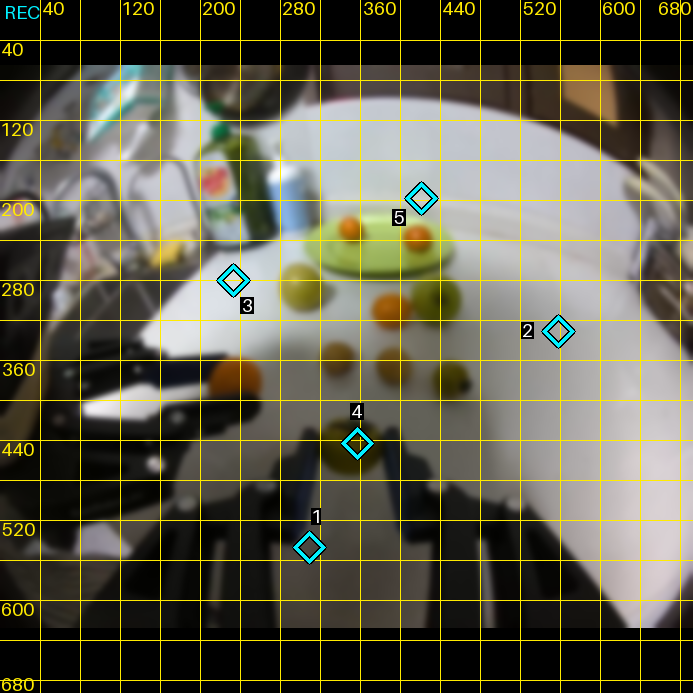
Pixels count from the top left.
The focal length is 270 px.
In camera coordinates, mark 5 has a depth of 16.1 in.
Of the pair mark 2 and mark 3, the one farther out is mark 3.
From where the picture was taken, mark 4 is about 4.3 in away.
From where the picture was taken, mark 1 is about 5.4 in away.
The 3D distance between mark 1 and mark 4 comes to 3.6 in.
